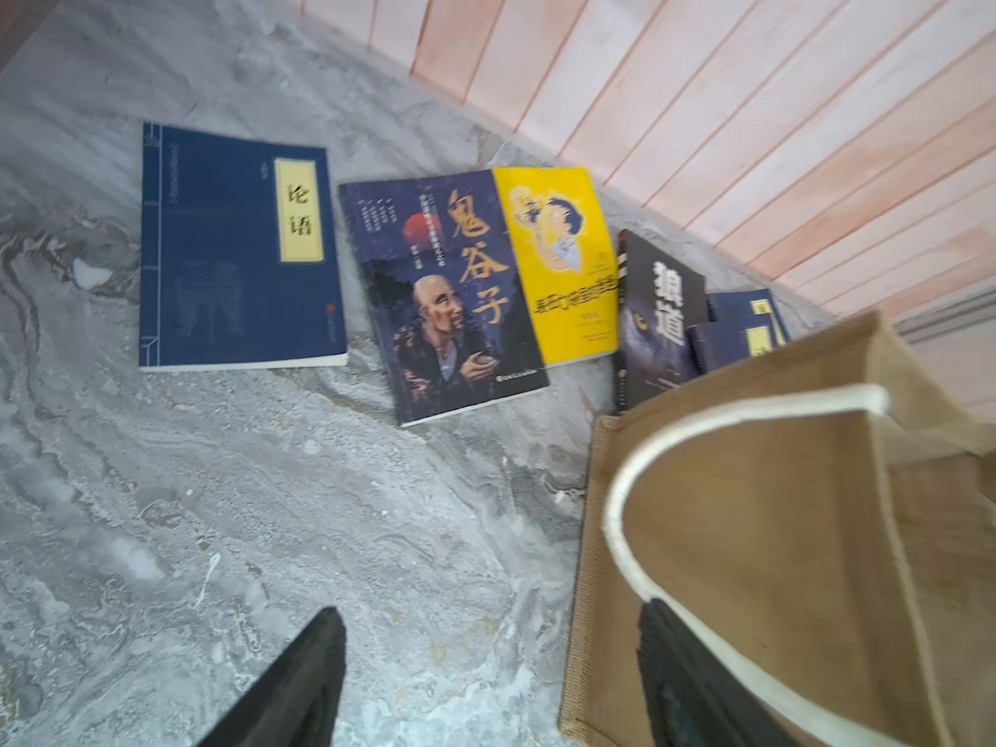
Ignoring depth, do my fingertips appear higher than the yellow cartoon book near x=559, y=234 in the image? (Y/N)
N.
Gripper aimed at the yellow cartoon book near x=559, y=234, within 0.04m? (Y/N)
N.
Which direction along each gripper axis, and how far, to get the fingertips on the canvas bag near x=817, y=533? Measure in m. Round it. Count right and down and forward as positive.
(0.17, 0.08, 0.10)
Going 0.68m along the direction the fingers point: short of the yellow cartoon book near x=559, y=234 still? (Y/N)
N.
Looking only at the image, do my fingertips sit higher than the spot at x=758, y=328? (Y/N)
N.
